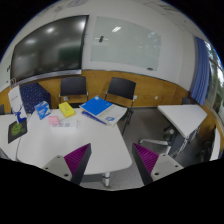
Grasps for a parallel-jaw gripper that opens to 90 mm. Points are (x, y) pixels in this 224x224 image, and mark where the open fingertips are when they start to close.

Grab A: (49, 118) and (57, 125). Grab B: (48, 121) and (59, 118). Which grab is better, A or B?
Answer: B

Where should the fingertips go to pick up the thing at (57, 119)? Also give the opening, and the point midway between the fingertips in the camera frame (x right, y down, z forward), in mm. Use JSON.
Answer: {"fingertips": [[47, 121], [60, 121]], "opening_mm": 90, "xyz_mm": [-346, 58, 431]}

